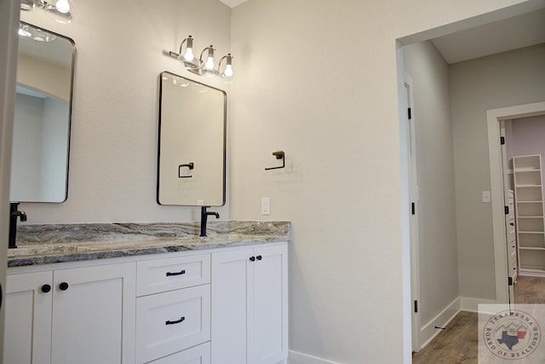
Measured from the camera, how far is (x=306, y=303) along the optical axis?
2.36 m

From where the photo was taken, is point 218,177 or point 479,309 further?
point 479,309

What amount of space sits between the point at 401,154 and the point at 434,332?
195 centimetres

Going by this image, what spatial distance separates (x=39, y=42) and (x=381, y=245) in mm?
2143

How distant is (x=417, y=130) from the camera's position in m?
3.09

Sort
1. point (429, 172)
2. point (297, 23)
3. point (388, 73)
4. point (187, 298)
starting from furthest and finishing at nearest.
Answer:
point (429, 172) → point (297, 23) → point (388, 73) → point (187, 298)

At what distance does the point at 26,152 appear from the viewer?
1.74m

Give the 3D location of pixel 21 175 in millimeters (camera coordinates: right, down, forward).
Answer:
(-1213, -33, 1709)

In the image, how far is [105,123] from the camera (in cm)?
205

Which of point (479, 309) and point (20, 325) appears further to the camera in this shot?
point (479, 309)

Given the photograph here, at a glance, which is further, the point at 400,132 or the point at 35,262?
the point at 400,132

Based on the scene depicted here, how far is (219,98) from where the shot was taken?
2781mm

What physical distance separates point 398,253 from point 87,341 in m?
1.57

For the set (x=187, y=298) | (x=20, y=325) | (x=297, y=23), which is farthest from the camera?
(x=297, y=23)

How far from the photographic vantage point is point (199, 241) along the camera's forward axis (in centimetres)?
196

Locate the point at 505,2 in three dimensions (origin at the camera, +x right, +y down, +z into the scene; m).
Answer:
(1.14, -0.88, 1.73)

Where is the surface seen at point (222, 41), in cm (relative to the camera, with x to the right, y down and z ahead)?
(-40, -114, 286)

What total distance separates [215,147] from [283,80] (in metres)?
0.72

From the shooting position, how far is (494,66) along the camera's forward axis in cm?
386

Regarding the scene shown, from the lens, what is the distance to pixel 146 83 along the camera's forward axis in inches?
90.0

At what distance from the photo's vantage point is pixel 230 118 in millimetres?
2865

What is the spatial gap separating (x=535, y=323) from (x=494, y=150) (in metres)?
1.73

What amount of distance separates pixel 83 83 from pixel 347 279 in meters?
1.91
